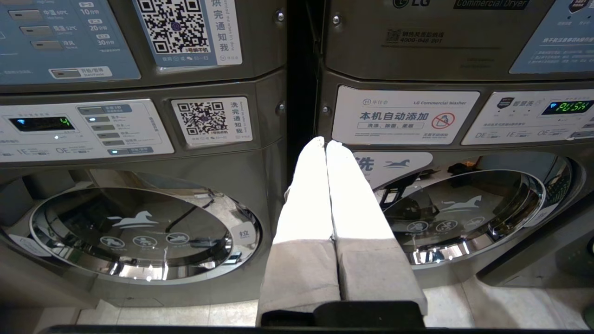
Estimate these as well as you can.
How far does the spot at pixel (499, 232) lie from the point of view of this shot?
82.1 centimeters
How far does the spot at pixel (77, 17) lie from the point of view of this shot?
29.6 centimeters
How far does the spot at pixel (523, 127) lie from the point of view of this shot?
46.6 centimeters
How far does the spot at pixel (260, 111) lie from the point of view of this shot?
43.4 centimeters
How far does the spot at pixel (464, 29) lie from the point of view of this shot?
33.5 centimeters
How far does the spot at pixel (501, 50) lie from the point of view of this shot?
35.5 centimeters
